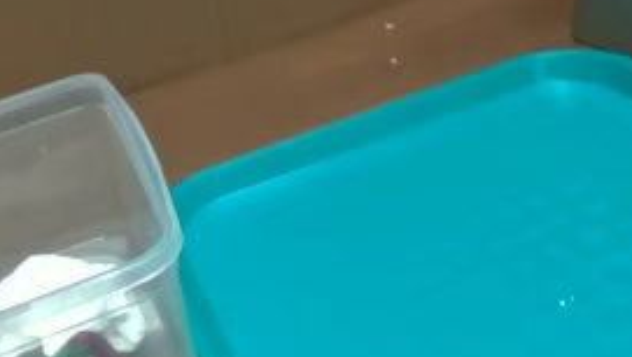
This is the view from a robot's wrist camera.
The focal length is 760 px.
**whats closer to the camera the surface at (262, 264) or the surface at (619, 19)**
the surface at (262, 264)

**Is distance camera to the surface at (59, 173) smaller than 30 cm? Yes or no?**
no

**If you measured from the camera, would the surface at (383, 306) or the surface at (148, 110) be closer?**
the surface at (383, 306)

**If I drew a straight line from the surface at (148, 110) to the surface at (619, 19), how long would it be? No need to be exact.**
approx. 33 cm

**If I'm looking through this camera, how far away is the surface at (511, 355)? No need to be exact.**
approx. 32 cm

**Estimate the distance between the camera and the surface at (467, 346). No need to be exact.**
approx. 33 cm

